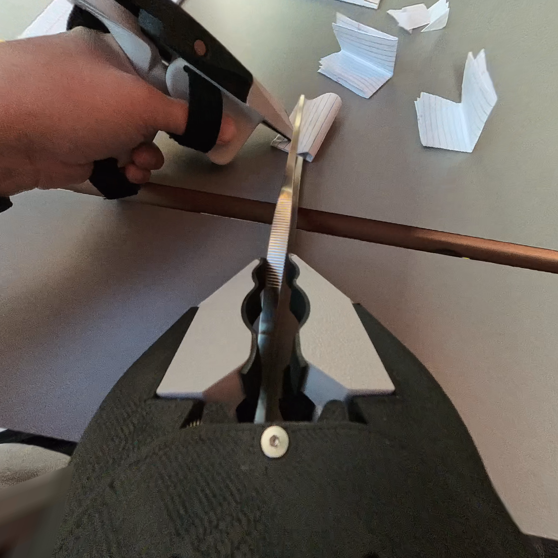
depth to the point at [312, 132] (centimeters) = 20.4
foreground pick, the point at [273, 62] vs the point at [103, 461] = point at [103, 461]
camera-to-point at [314, 69] distance (centimeters) = 24.5
camera-to-point at [8, 436] distance (centimeters) = 13.2
the point at [537, 55] distance from viewpoint (centimeters) = 26.7
the point at [394, 277] depth value (centimeters) = 17.0
